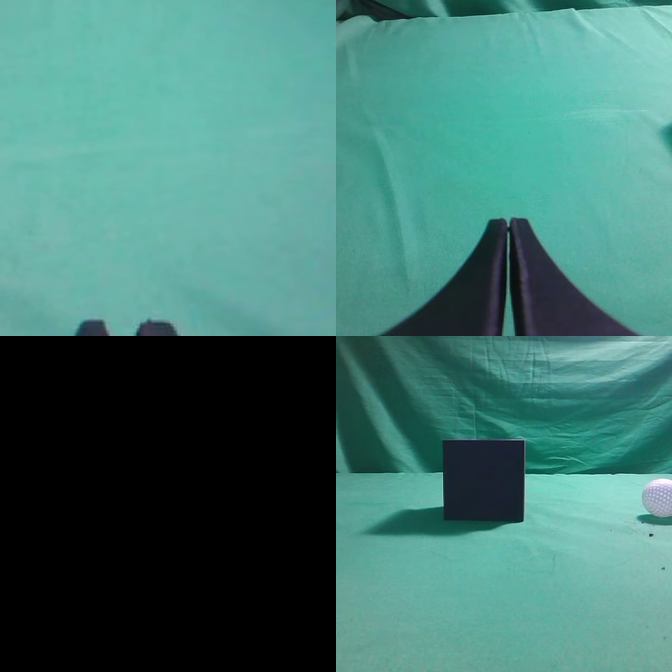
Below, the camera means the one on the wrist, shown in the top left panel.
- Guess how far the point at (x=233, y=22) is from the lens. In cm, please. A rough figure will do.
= 49
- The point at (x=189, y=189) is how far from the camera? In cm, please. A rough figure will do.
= 35
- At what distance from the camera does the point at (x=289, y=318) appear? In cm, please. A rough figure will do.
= 29
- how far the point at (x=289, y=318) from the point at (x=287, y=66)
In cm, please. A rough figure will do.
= 20
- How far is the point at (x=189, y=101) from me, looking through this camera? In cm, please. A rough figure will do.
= 42
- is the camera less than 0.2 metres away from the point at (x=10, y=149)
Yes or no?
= no
